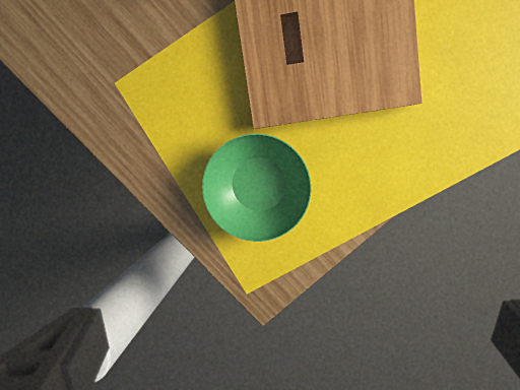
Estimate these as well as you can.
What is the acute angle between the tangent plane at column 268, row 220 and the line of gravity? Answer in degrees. 47
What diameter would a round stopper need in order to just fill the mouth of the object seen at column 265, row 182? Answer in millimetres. 121
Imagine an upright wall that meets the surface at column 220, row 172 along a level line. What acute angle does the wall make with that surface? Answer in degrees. 45
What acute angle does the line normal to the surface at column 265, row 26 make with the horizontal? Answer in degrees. 90
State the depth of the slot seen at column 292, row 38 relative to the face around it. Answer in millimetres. 21
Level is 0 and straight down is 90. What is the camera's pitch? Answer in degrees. 79
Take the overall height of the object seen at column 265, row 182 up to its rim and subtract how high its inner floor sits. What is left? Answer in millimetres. 34
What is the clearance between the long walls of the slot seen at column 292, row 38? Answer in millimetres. 19
